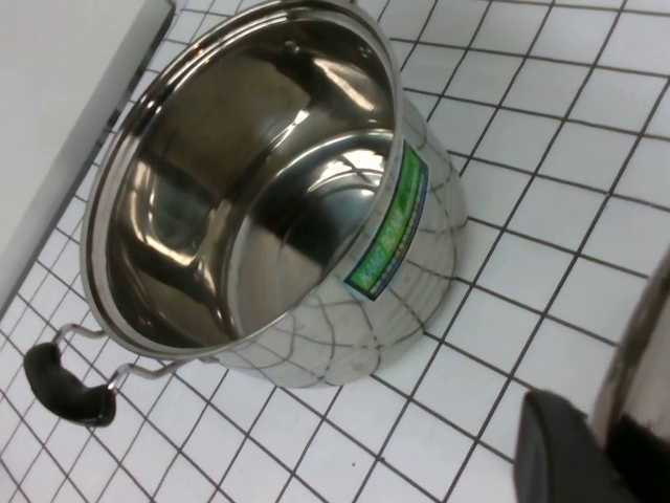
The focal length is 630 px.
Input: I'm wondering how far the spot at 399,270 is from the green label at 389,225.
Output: about 32 mm
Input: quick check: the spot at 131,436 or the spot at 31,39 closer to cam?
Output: the spot at 131,436
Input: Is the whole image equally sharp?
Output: No, the dark and pale object at the lower right edge is blurrier than the rest.
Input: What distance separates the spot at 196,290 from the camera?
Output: about 461 mm
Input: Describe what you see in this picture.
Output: An empty, shiny metal pot with a black-gripped side handle sits on white tiles with dark grout lines, and a green sticker is on its outside. A plain pale surface runs along the upper left. Part of a blurry dark and pale object, probably the gripper, shows at the lower right.
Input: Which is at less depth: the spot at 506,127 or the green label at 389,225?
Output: the green label at 389,225
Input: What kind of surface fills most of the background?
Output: A white tiled surface with dark grout lines
